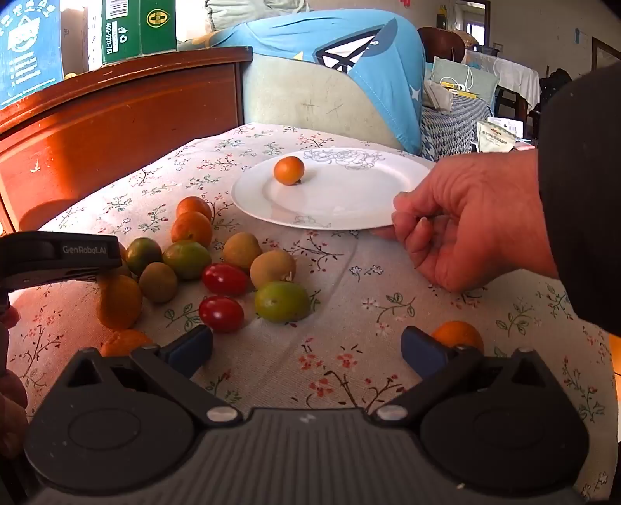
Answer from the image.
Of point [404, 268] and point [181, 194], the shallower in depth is point [404, 268].
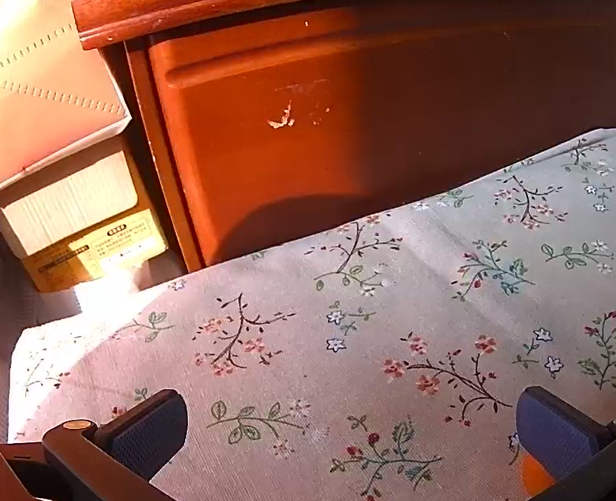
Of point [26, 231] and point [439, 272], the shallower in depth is point [439, 272].
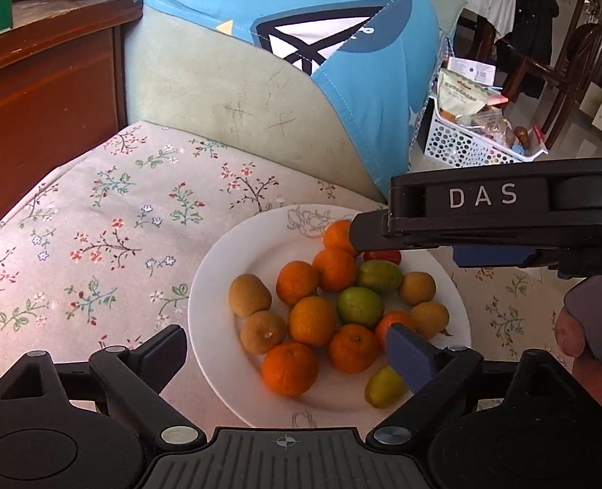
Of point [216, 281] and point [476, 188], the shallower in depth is point [476, 188].
